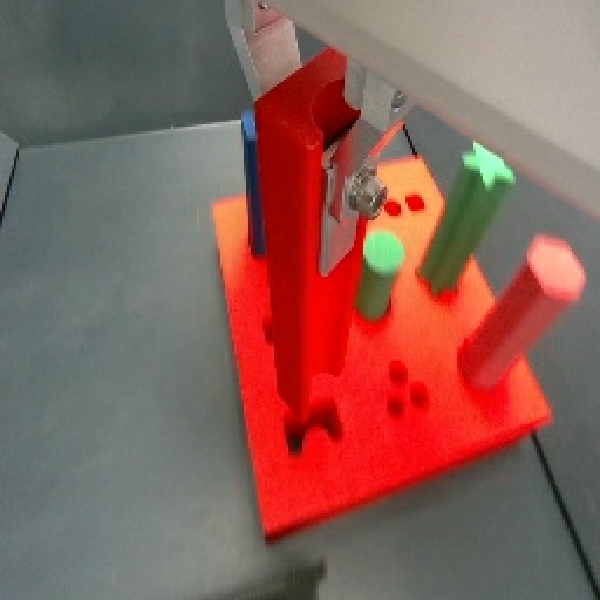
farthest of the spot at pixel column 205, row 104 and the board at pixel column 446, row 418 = the spot at pixel column 205, row 104
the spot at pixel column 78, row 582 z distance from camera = 0.265 metres
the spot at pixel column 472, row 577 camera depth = 0.276 metres
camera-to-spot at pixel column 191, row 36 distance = 0.420 metres
